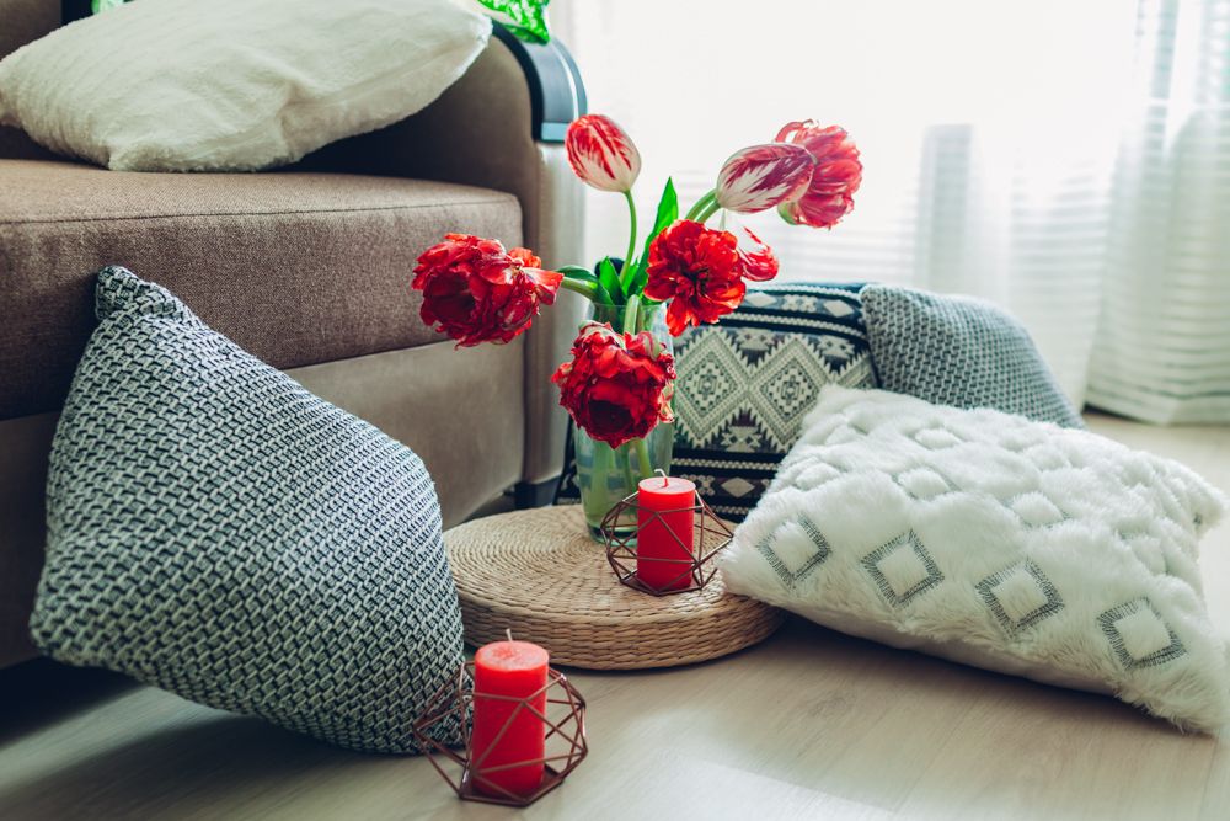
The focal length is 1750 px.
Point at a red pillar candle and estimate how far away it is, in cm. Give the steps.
Pixel: (504, 709)
Edges: (504, 796), (512, 641)
Span in pixels = sqrt((512 - 504)^2 + (796 - 641)^2) = 155 px
Physical span: about 12.8 cm
Distance from the camera = focal length * physical span / span in pixels = 1750 * 12.8 / 155 = 144.5 cm
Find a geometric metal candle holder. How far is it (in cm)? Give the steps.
Pixel: (479, 773)
Edges: (418, 744), (584, 732)
Span in pixels = sqrt((584 - 418)^2 + (744 - 732)^2) = 166 px
Physical span: about 14.5 cm
Distance from the camera = focal length * physical span / span in pixels = 1750 * 14.5 / 166 = 152.9 cm
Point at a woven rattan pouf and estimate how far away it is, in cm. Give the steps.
Pixel: (587, 598)
Edges: (449, 559), (761, 640)
Span in pixels = sqrt((761 - 449)^2 + (640 - 559)^2) = 322 px
Physical span: about 32.0 cm
Distance from the camera = focal length * physical span / span in pixels = 1750 * 32.0 / 322 = 173.9 cm
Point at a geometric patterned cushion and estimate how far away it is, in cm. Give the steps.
Pixel: (241, 534)
Edges: (79, 376), (418, 712)
Span in pixels = sqrt((418 - 79)^2 + (712 - 376)^2) = 477 px
Physical span: about 39.9 cm
Distance from the camera = focal length * physical span / span in pixels = 1750 * 39.9 / 477 = 146.4 cm
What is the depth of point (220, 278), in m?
1.682
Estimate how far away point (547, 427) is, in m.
2.230
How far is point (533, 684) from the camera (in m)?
1.433
